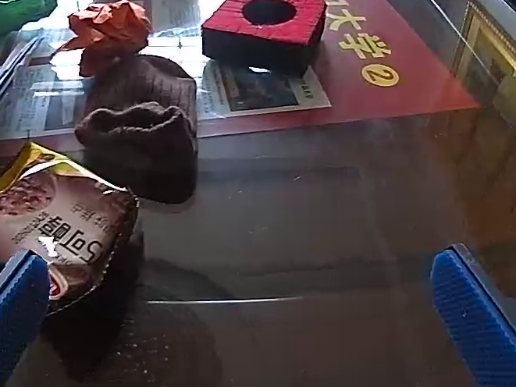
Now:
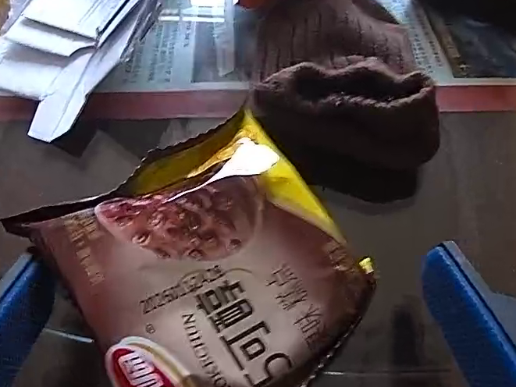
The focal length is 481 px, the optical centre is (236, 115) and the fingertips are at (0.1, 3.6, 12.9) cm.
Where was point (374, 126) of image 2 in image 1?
[145, 145]
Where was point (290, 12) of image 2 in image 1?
[109, 77]
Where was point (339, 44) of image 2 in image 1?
[137, 95]
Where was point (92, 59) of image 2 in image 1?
out of view
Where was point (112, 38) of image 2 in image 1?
out of view
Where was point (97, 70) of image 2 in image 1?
out of view
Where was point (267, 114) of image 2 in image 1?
[84, 145]
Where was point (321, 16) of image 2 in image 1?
[128, 78]
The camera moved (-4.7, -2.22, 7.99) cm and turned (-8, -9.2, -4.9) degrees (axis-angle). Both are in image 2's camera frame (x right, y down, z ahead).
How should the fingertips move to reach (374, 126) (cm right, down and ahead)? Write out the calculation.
Same point in image 1: (145, 145)
Lens distortion: small
Without the rotation = (145, 145) rotated by (8, 9.2, 4.9) degrees = (224, 73)
Disparity in x = 224 - 374 = -150 px
Pixels from centre = 224 - 236 = -12 px
Depth = (focal length × move right - pixels from centre × move ahead) / disparity = (481 × (-4.7) - (-12) × 7.99) / (-150) = (-2260.7 - (-95.88)) / (-150) = -2164.82 / (-150) = 14.4 cm
Right of the camera = (x - centre x) × depth / focal length = (374 - 236) × 14.4 / 481 = 4.1 cm
Down from the camera = (y - centre y) × depth / focal length = (126 - 115) × 14.4 / 481 = 0.3 cm
Offset = (right, down, depth) - fingertips = (4.1, 0.3, 14.4) - (0.1, 3.6, 12.9) = (4.0, -3.3, 1.5) cm
Is that point where the fingertips would close? no
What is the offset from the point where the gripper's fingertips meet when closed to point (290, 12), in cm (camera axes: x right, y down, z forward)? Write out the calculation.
Same point in image 1: (109, 77)
Lens distortion: too large to triangulate
Estimated depth ≈ 18.5 cm
Right of the camera = (x - centre x) × depth / focal length = (290 - 236) × 18.5 / 481 = 2.1 cm
Down from the camera = (y - centre y) × depth / focal length = (12 - 115) × 18.5 / 481 = -4.0 cm
Offset = (right, down, depth) - fingertips = (2.1, -4.0, 18.5) - (0.1, 3.6, 12.9) = (2.0, -7.6, 5.6) cm
Is that point where the fingertips would close? no
